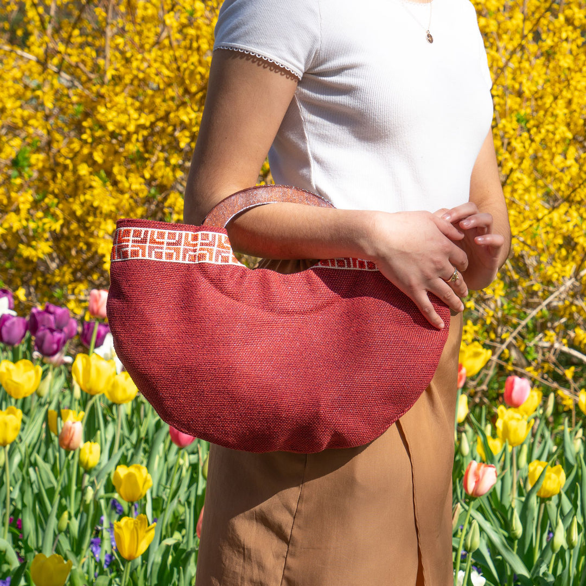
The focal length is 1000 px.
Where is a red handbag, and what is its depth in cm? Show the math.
Location: (264, 336)
Endpoints: (109, 288), (424, 387)
Size in pixels = sqrt((424 - 109)^2 + (387 - 288)^2) = 330 px
True size: about 35.0 cm
Distance = focal length * true size / size in pixels = 1000 * 35.0 / 330 = 106.1 cm
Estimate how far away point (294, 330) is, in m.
1.07
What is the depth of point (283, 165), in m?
1.20
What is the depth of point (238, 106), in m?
1.12
